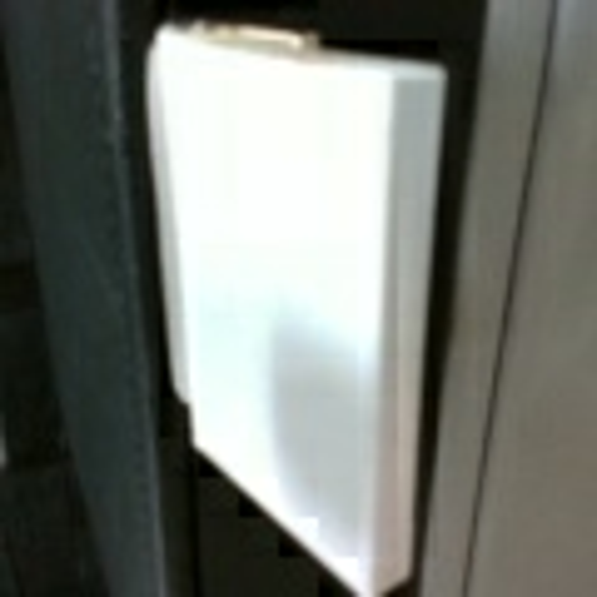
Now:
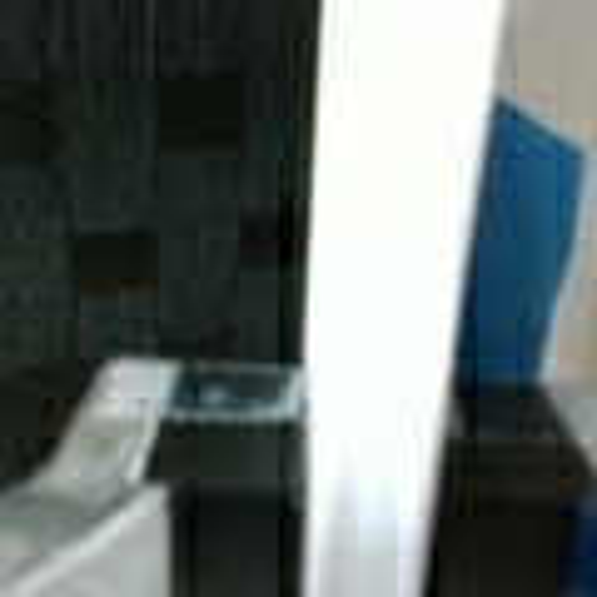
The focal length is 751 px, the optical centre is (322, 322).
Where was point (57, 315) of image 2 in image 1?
out of view
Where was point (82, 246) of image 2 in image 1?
out of view
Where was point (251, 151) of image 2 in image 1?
out of view
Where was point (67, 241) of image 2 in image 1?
out of view
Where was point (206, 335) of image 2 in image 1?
out of view
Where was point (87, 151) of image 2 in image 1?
out of view
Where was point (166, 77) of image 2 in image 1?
out of view
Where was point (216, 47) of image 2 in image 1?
out of view
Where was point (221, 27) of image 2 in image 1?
out of view
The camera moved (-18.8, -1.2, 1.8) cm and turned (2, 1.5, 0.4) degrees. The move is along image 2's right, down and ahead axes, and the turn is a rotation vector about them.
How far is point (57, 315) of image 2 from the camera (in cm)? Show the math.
Match in image 1: out of view, so can't triangulate
Estimated depth ≈ 31.7 cm
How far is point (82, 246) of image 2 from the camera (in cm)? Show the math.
Match in image 1: out of view, so can't triangulate
Estimated depth ≈ 30.6 cm
